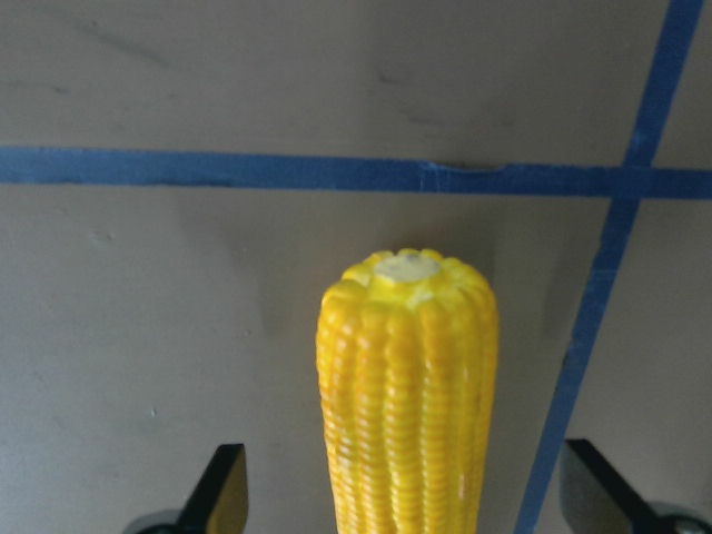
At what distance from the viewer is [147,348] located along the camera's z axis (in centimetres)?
16.6

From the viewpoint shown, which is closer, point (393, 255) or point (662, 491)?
point (393, 255)

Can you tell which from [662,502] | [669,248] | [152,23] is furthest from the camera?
[662,502]

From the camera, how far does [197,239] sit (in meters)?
0.15

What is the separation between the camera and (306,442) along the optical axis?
0.19m

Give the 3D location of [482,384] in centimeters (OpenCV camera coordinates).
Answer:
(3.2, 3.2, 13.7)

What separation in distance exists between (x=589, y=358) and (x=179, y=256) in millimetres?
147

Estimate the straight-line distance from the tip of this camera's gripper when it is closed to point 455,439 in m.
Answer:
0.03

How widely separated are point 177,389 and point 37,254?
61 millimetres

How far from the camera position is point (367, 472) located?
14.1cm

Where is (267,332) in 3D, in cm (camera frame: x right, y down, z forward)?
(-3.1, 2.2, 16.8)

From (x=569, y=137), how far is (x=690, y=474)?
17.2cm

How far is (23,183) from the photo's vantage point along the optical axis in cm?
13.9

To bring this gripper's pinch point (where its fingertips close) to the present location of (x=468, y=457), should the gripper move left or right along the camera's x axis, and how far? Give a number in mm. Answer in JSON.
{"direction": "right", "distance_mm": 19}

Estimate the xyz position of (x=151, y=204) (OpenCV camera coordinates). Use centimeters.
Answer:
(-5.9, -1.7, 14.5)

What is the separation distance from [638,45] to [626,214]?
50 millimetres

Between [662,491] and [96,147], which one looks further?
[662,491]

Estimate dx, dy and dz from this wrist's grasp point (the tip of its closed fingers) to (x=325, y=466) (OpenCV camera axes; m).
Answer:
(-0.026, 0.019, 0.039)

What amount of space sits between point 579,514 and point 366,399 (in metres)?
0.06

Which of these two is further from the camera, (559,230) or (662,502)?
(662,502)

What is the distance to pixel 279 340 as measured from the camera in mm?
170

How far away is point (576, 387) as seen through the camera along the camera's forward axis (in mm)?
194

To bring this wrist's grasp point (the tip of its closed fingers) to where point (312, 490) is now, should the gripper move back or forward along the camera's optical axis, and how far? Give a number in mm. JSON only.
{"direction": "forward", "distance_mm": 44}

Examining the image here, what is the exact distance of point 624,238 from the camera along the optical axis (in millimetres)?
167

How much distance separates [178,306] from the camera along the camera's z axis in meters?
0.16

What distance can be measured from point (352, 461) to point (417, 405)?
0.03 m

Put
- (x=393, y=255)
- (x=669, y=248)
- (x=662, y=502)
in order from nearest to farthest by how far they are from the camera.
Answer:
(x=393, y=255), (x=669, y=248), (x=662, y=502)
